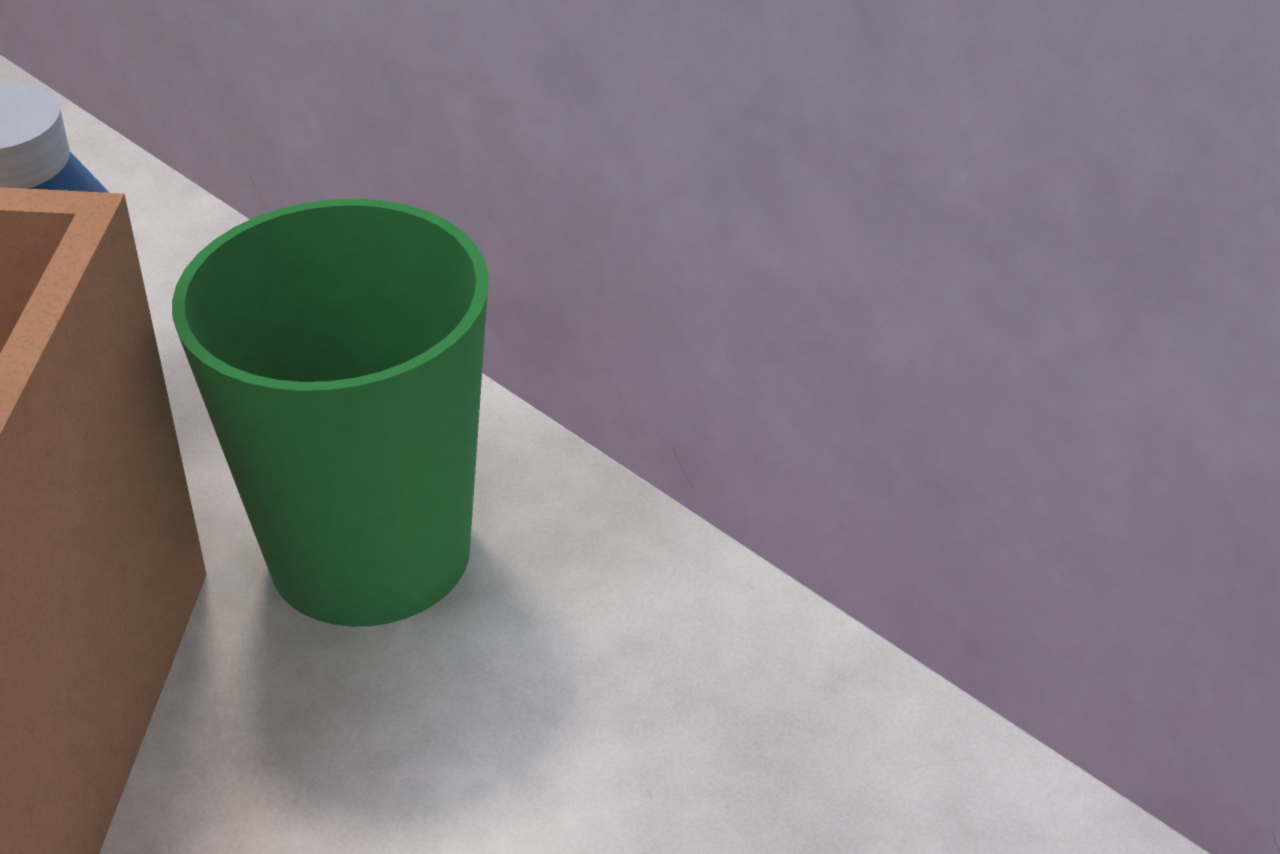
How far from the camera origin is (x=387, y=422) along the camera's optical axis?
0.518 m

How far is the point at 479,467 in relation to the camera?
615 mm

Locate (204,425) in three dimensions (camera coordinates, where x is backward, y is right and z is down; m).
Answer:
(-0.632, -0.122, 0.000)

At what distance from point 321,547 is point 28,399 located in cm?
10.6

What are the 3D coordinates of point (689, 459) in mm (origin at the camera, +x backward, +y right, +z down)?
(-1015, 22, 15)

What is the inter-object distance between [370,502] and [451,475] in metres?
0.023

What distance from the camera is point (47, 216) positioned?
1.654 ft

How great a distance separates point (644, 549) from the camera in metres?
0.589

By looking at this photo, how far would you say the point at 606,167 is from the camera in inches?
37.47

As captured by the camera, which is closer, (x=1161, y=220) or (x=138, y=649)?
(x=138, y=649)

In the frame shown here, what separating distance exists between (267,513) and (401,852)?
9.0 cm

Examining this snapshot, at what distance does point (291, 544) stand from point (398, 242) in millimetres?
80

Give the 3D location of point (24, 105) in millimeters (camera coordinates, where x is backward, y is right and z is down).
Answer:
(-566, -155, -81)

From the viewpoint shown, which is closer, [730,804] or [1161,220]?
[730,804]

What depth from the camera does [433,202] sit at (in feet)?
3.511

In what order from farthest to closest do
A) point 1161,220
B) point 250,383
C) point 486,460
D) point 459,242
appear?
point 1161,220 → point 486,460 → point 459,242 → point 250,383

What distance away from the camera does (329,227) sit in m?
0.562

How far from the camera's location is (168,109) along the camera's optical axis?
1.229 metres

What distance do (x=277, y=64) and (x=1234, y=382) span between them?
552mm

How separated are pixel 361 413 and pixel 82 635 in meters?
0.079

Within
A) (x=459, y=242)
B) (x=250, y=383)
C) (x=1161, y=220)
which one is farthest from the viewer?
(x=1161, y=220)

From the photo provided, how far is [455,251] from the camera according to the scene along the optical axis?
1.802ft

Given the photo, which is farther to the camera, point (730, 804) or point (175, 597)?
point (175, 597)
